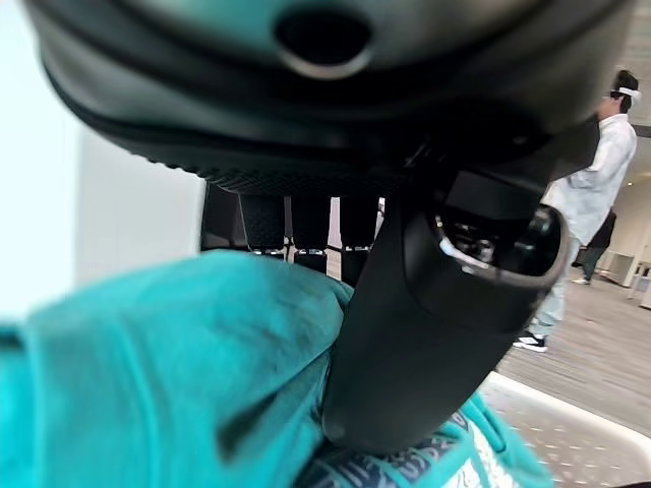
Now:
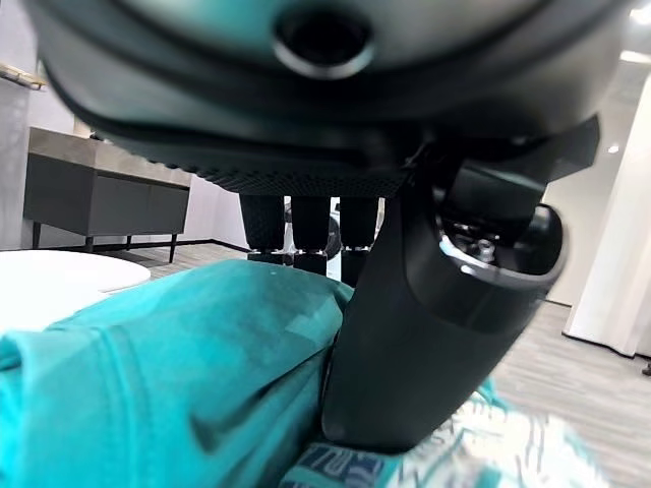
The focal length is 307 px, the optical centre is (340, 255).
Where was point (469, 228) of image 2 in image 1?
on the gripper
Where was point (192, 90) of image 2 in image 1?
on the gripper
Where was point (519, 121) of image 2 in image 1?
on the gripper
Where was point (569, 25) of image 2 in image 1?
on the gripper
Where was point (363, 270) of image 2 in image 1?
on the gripper
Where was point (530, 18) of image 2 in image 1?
on the gripper
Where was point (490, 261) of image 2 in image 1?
on the gripper
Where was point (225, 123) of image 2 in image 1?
on the gripper
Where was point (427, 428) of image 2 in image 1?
on the gripper
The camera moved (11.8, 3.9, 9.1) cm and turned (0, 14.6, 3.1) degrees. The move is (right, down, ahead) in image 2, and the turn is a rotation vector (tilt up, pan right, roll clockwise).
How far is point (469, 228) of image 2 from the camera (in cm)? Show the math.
In image 1: it moves with the camera, so can't triangulate
Depth ≈ 5.9 cm
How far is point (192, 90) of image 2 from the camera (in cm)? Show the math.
In image 1: it moves with the camera, so can't triangulate
Depth ≈ 4.5 cm
